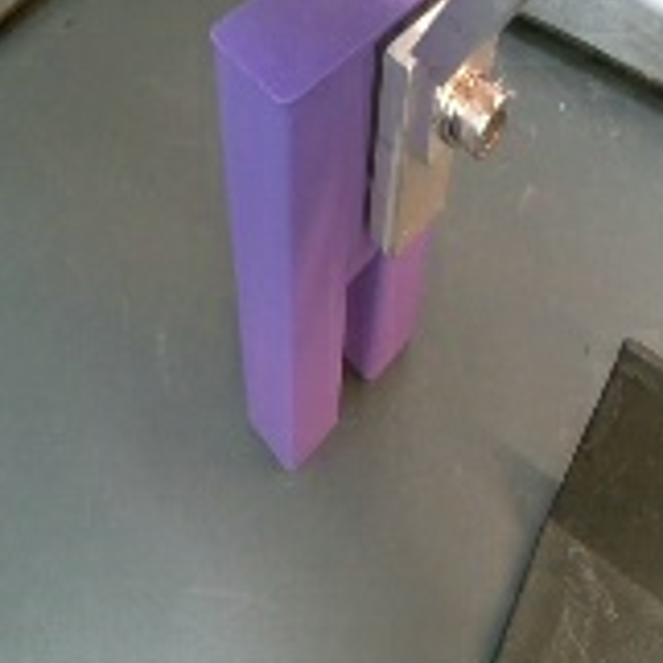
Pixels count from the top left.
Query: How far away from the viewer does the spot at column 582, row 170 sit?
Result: ~23.9 cm
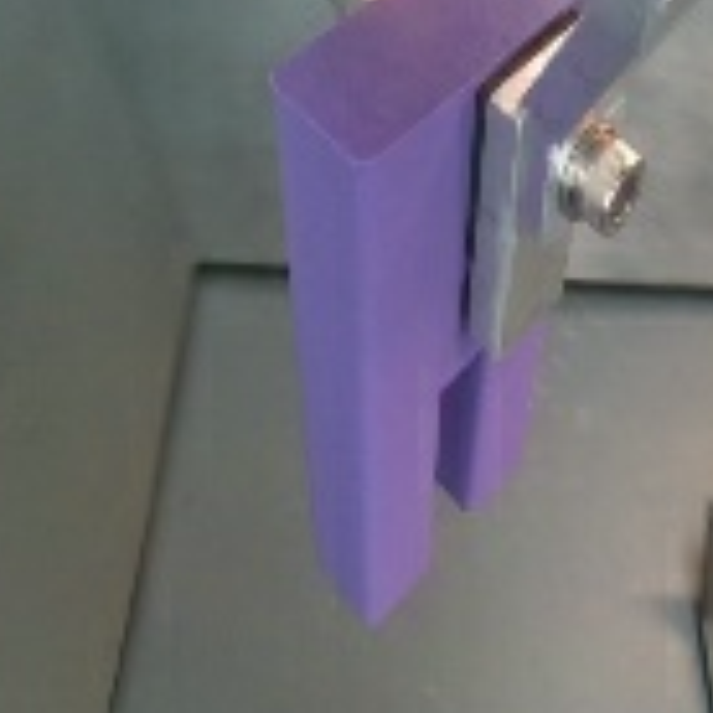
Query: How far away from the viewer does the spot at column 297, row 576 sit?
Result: ~36.3 cm
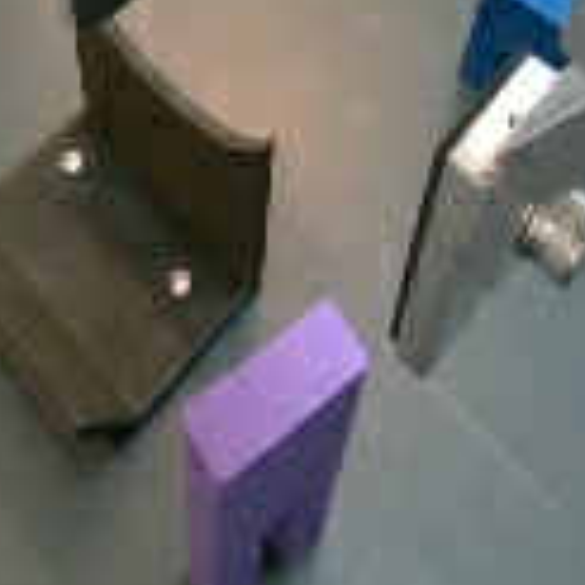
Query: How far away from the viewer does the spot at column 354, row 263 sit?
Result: ~35.6 cm
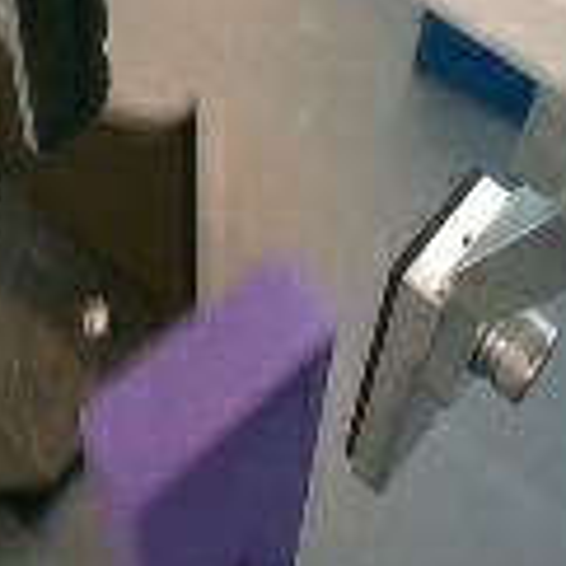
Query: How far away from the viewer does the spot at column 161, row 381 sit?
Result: ~14.1 cm
